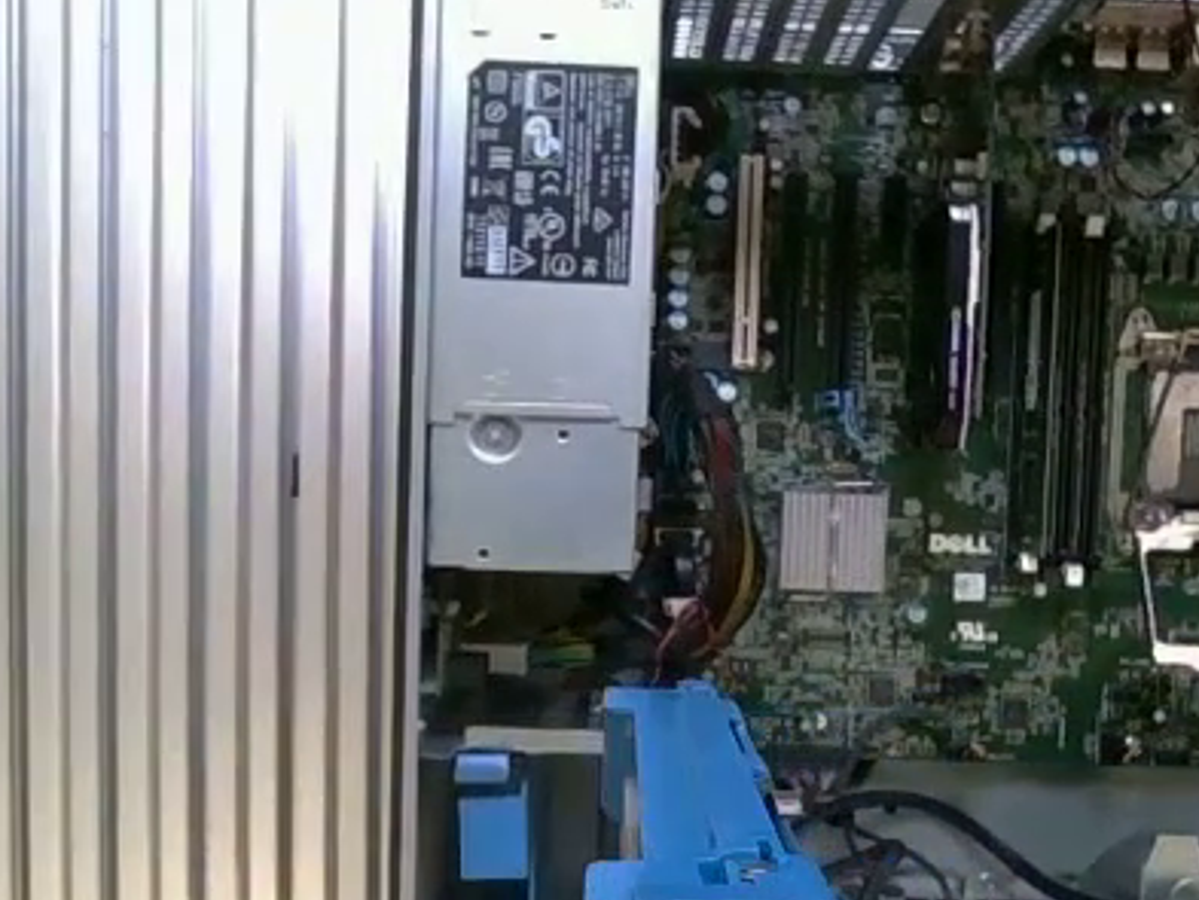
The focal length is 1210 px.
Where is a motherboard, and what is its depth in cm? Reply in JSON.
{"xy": [1051, 343], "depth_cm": 51.2}
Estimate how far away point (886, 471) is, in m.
0.517
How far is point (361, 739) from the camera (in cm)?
54.7
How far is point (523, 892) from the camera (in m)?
0.425
